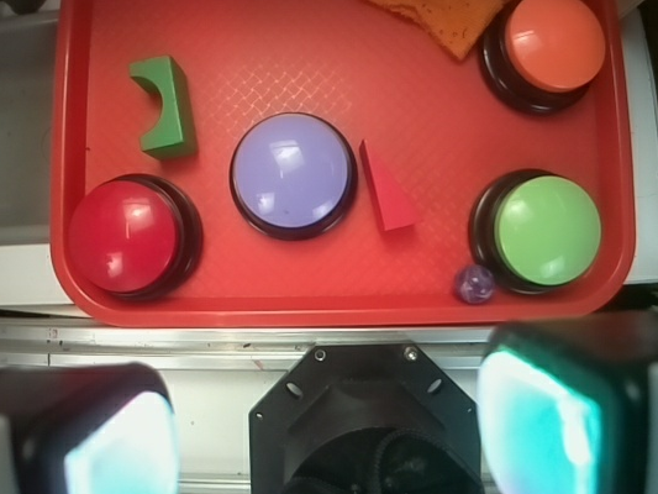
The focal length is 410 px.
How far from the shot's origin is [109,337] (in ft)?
0.910

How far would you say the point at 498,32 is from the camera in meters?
0.267

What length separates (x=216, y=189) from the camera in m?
0.279

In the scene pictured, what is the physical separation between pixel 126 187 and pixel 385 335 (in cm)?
19.1

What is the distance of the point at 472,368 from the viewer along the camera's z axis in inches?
10.94

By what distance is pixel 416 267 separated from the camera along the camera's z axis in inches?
11.02

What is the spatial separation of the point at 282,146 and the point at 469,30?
159mm

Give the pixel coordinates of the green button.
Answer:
[548,229]

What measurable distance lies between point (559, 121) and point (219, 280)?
0.268 meters

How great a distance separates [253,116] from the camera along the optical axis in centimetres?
28.2

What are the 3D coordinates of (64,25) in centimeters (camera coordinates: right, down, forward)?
(-18.7, -15.7, 27.0)

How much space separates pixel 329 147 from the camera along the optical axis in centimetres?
25.0

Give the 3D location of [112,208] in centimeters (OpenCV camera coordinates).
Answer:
(-12.9, -2.3, 23.9)

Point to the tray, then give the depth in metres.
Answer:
[278,27], 0.285 metres

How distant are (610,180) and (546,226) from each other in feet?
0.265

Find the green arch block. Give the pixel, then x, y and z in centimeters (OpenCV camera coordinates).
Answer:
(166, 106), at (-10.5, -9.0, 25.8)

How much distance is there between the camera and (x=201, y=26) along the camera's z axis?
284mm
